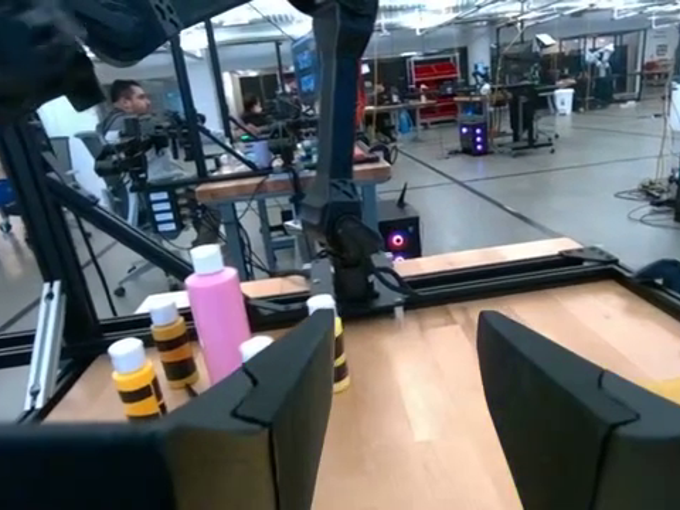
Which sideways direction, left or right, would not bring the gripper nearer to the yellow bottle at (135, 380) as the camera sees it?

right

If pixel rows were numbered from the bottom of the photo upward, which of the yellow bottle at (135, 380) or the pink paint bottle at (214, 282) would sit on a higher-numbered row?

the pink paint bottle

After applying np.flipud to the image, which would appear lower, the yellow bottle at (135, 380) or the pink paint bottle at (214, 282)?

the pink paint bottle

